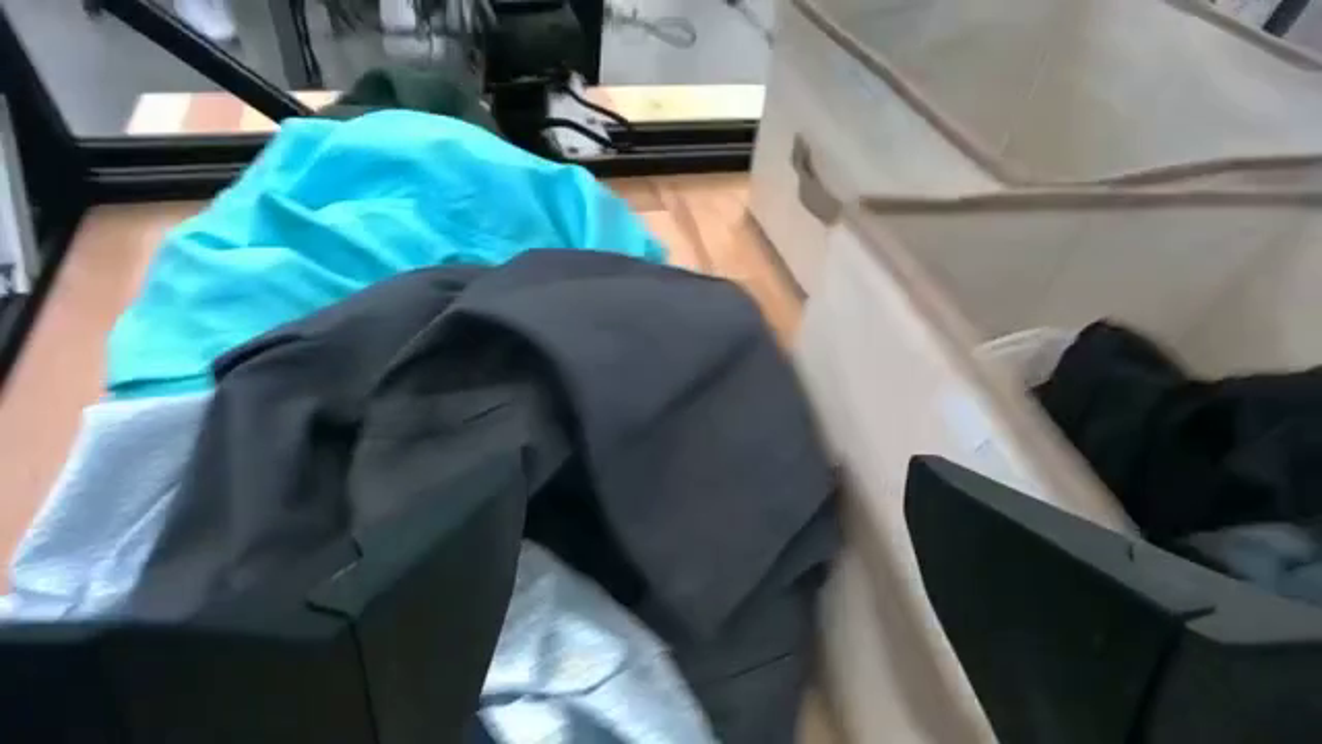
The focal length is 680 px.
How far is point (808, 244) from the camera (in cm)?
52.6
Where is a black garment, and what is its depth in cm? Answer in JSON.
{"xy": [585, 358], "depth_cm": 26.2}
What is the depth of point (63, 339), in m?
0.44
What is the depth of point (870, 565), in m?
0.28
